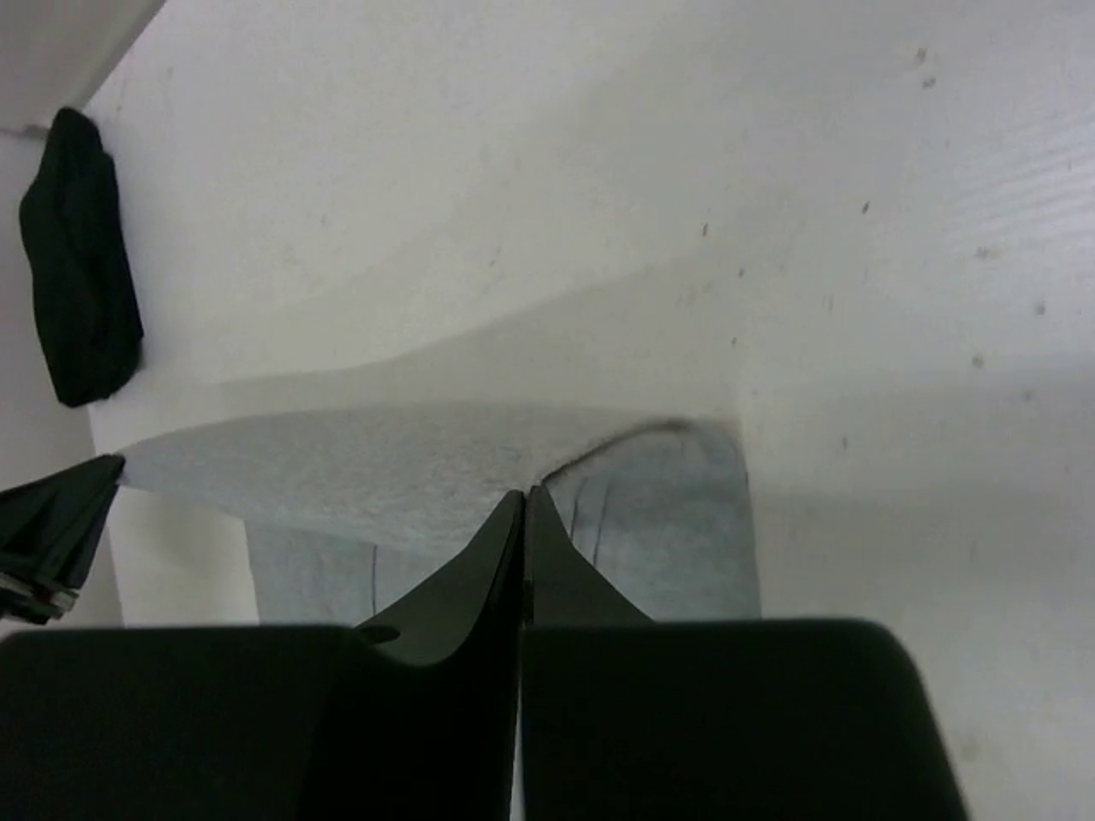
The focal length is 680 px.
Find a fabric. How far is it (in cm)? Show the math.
Position in the image: (86, 303)
Edge pixels: (53, 122), (102, 396)
Span in the image = √((102 − 53)² + (396 − 122)²) = 278 px
Real span ≈ 23.4 cm
Depth = focal length × real span ÷ span in the image = 680 × 23.4 ÷ 278 = 57.2 cm
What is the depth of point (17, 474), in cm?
67.1
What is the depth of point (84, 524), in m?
0.398
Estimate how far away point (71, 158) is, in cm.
55.3
